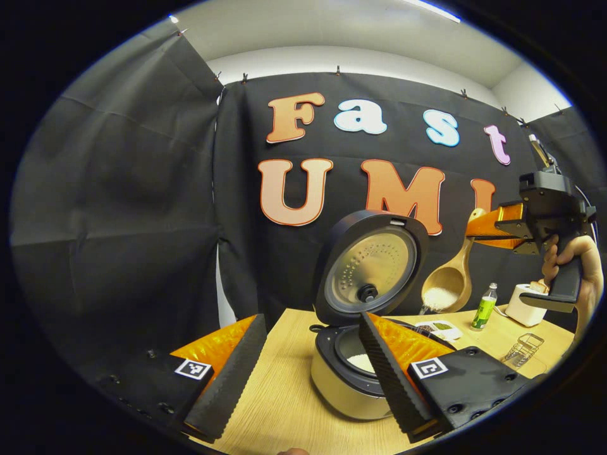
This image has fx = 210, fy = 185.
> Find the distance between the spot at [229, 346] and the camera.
9.4 cm
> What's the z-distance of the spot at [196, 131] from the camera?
71.5 cm
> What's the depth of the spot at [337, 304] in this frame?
34.7 cm
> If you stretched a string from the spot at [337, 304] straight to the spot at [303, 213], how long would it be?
51.3 cm
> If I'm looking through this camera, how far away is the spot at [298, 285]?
84.5 cm
